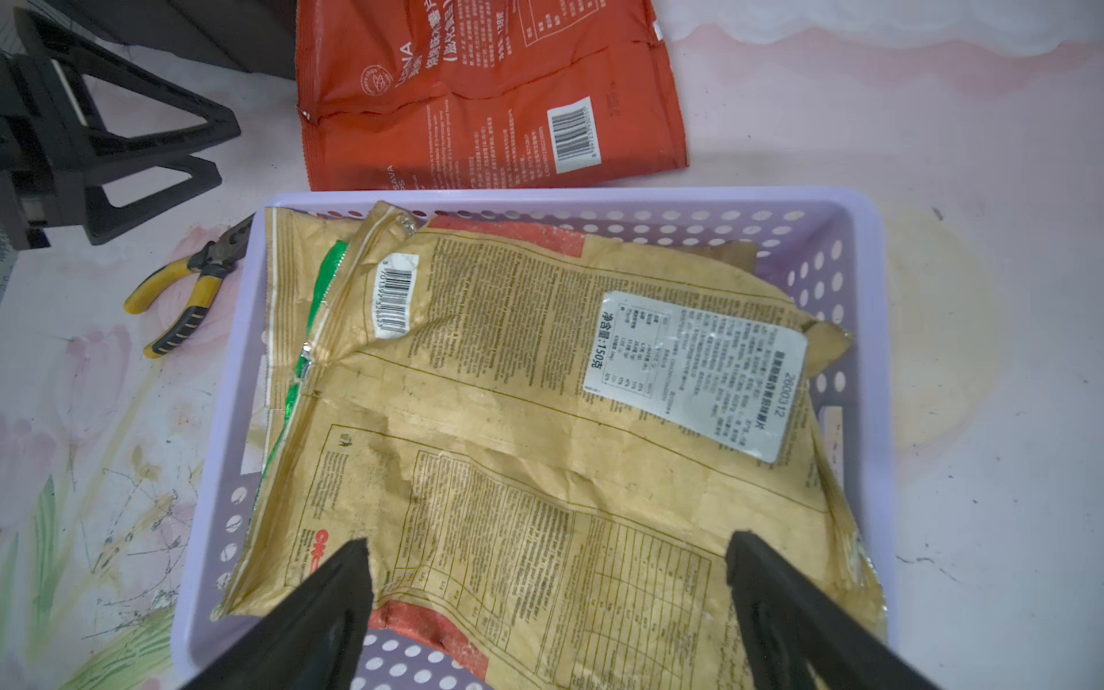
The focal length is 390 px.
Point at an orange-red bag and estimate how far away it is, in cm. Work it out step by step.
Location: (450, 94)
Edge pixels: (300, 94), (675, 91)
Size in the image = √((675 − 300)² + (94 − 91)²) = 375 px
Physical size ≈ 28.5 cm
Distance from the camera = focal length × physical size ÷ size in the image = 390 × 28.5 ÷ 375 = 29.6 cm
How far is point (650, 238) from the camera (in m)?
0.233
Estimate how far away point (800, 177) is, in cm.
26.3
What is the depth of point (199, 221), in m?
0.357
